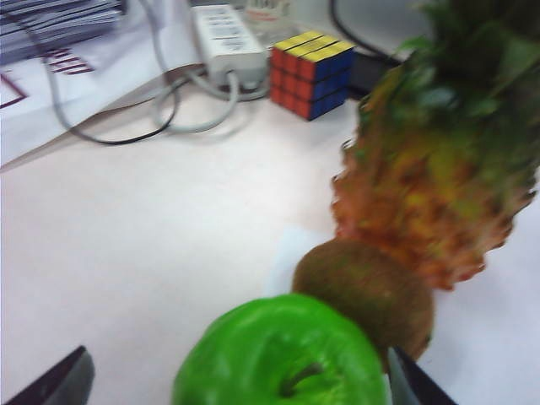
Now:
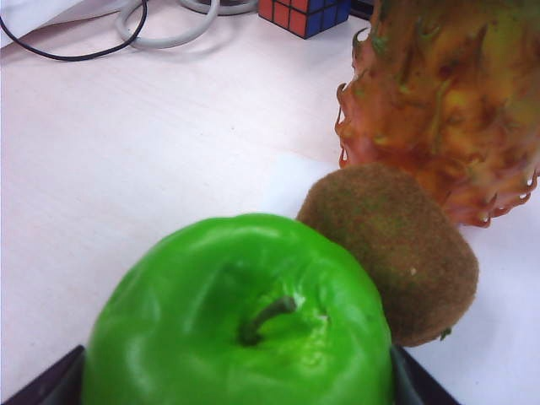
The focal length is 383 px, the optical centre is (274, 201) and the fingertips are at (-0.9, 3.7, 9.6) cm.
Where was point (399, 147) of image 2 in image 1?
[377, 229]
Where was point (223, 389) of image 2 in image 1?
out of view
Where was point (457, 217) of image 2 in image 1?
[427, 283]
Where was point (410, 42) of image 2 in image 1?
[378, 159]
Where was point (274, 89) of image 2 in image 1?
[283, 167]
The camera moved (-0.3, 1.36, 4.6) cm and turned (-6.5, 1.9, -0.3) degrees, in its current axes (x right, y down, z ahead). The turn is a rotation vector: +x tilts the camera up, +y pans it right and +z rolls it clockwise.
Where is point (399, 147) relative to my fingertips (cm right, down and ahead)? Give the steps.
Same point in image 1: (377, 229)
Lens distortion: small
With the camera's turn undone = (377, 229) rotated by (6.5, -1.9, 0.3) degrees = (363, 186)
Parallax in y = 186 − 147 = 39 px
Pixels from centre = 186 − 201 = -15 px
Depth = (focal length × move down − pixels from centre × move ahead) / parallax = (383 × 1.36 − (-15) × 4.6) / 39 = (520.88 − (-69)) / 39 = 589.88 / 39 = 15.1 cm
Right of the camera = (x − centre x) × depth / focal length = (399 − 274) × 15.1 / 383 = 4.9 cm
Down from the camera = (y − centre y) × depth / focal length = (147 − 201) × 15.1 / 383 = -2.1 cm
Offset = (right, down, depth) − fingertips = (4.9, -2.1, 15.1) − (-0.9, 3.7, 9.6) = (5.8, -5.8, 5.5) cm
If I closed now, would that point be between the fingertips? no
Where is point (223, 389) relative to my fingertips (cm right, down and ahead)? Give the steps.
Same point in image 1: out of view, so can't triangulate
Estimated depth ≈ 7.6 cm
Right of the camera = (x − centre x) × depth / focal length = (223 − 274) × 7.6 / 383 = -1.0 cm
Down from the camera = (y − centre y) × depth / focal length = (389 − 201) × 7.6 / 383 = 3.7 cm
Offset = (right, down, depth) − fingertips = (-1.0, 3.7, 7.6) − (-0.9, 3.7, 9.6) = (-0.1, 0.0, -2.0) cm
If I closed now, would that point be between the fingertips? maybe
